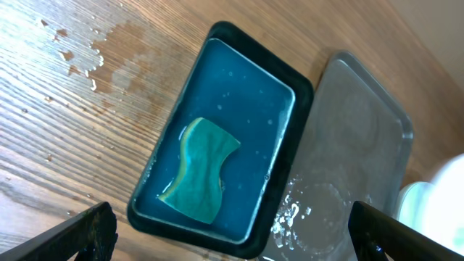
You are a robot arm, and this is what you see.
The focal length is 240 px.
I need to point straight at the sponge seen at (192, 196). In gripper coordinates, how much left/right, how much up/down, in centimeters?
Left by 5.1cm, down by 13.4cm
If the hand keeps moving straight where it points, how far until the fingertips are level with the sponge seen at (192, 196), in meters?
0.162m
